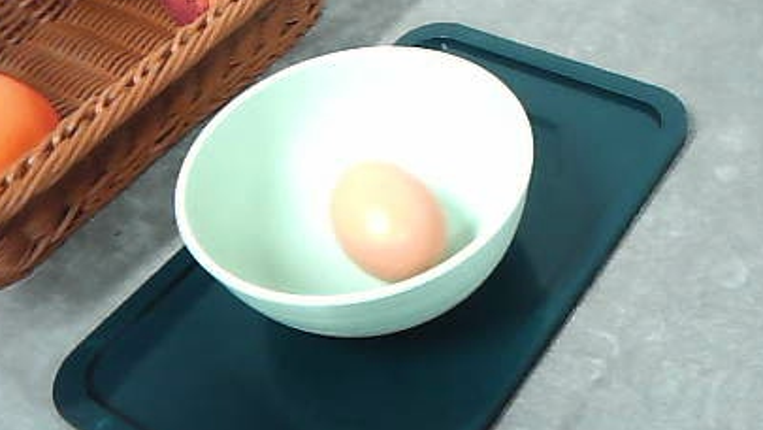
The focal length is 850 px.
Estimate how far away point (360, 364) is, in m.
0.332
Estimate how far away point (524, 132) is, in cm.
31.5
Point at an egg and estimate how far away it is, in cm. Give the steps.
Location: (387, 219)
Edge pixels: (349, 259), (425, 183)
Size in pixels = sqrt((425 - 349)**2 + (259 - 183)**2) = 107 px
Physical size ~ 4.3 cm
Distance from the camera = focal length * physical size / size in pixels = 850 * 4.3 / 107 = 34.2 cm
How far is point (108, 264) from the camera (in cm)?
38.0
